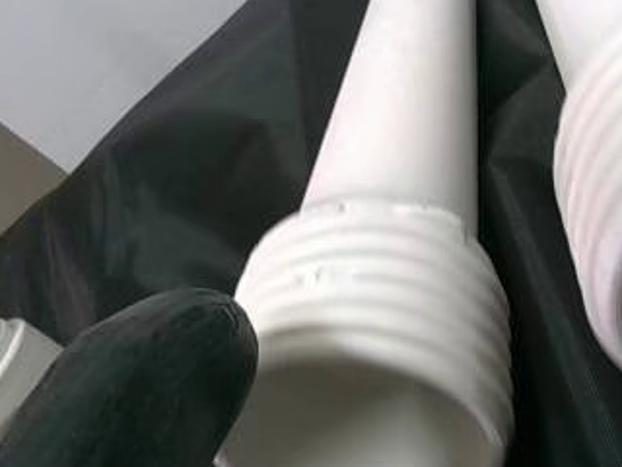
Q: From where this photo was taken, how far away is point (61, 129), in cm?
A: about 45.7cm
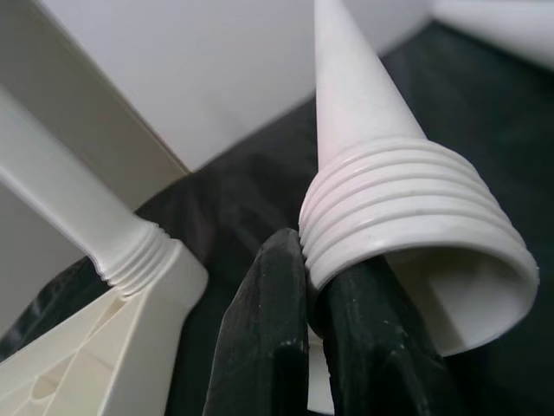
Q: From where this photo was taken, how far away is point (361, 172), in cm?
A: about 7.3cm
